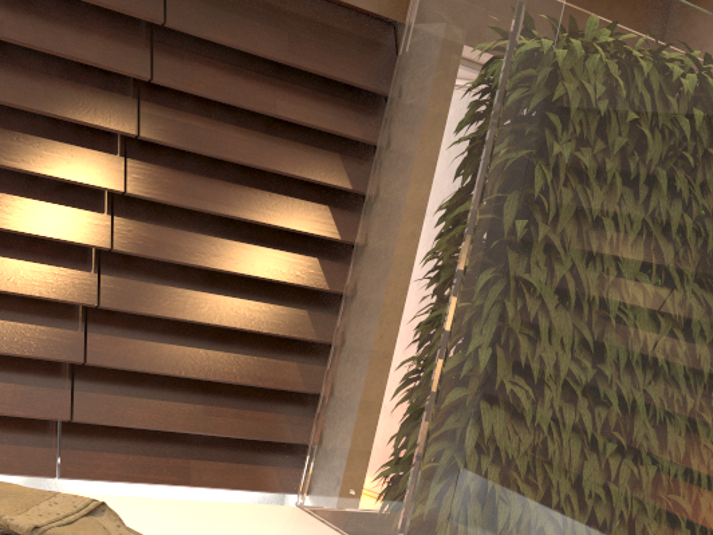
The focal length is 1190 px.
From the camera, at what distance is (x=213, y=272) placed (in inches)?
166

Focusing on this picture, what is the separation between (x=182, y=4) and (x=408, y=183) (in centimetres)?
187

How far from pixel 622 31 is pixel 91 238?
2.10 m

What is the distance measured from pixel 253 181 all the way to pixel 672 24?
6.89 feet

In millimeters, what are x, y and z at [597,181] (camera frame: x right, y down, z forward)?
(480, -171, 2351)

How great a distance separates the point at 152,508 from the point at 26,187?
183 cm

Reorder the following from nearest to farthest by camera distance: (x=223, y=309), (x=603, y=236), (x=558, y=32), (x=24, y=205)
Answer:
(x=558, y=32) → (x=603, y=236) → (x=24, y=205) → (x=223, y=309)

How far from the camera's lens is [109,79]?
12.8 ft

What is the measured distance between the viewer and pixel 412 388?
2244mm

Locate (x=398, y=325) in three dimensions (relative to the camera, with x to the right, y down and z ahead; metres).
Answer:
(0.08, 0.11, 2.31)

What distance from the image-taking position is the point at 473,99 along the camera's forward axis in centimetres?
224

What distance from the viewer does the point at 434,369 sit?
2.20m

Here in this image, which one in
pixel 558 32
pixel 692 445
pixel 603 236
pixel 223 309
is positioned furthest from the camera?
pixel 223 309

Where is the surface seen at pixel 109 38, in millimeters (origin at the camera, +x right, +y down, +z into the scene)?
(-799, -742, 3840)

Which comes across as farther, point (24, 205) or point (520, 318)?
point (24, 205)

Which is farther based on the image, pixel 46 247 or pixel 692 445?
pixel 46 247

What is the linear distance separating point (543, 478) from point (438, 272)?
1.61 ft

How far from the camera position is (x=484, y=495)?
7.58 ft

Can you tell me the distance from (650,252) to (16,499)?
4.36 ft

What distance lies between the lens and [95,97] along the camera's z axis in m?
3.84

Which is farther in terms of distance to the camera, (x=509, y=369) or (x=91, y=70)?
(x=91, y=70)

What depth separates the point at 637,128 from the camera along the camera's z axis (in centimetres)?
239

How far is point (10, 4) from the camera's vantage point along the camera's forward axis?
3.66 metres
